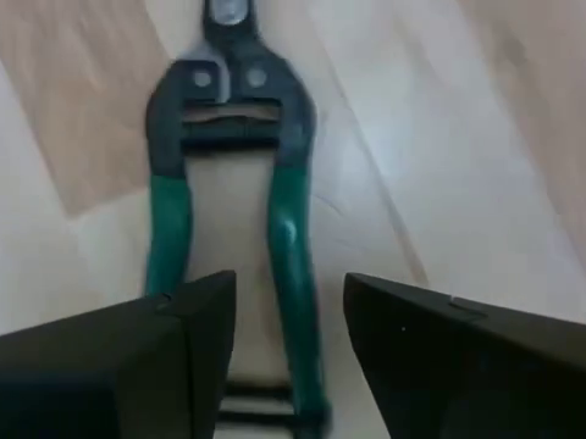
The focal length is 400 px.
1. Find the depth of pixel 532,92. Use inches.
5.1 in
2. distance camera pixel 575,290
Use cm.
13.1 cm
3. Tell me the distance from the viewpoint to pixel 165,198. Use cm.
10.9 cm
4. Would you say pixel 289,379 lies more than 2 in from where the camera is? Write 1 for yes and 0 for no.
1
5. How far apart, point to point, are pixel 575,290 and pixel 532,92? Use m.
0.063 m
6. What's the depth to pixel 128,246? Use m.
0.114 m
